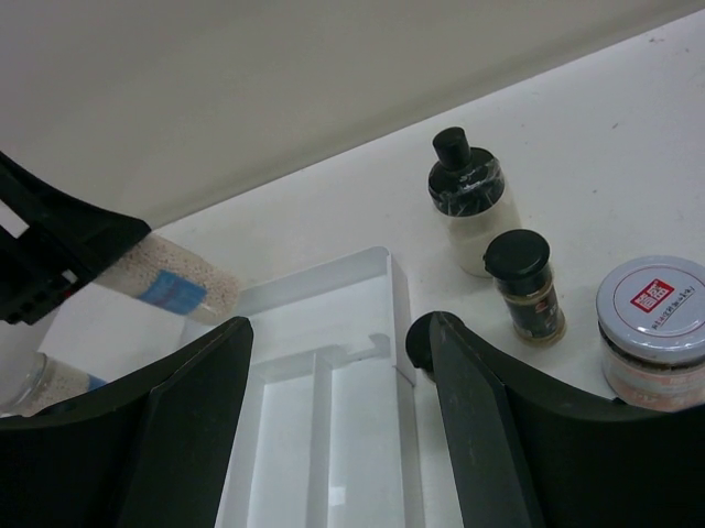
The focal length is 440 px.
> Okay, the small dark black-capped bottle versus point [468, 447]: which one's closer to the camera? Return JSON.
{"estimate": "point [468, 447]"}
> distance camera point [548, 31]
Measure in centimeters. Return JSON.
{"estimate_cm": 52.5}
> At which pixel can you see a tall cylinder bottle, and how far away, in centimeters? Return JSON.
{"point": [166, 286], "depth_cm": 37.0}
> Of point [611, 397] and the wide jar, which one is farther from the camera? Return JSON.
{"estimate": "point [611, 397]"}
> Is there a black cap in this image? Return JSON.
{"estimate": true}
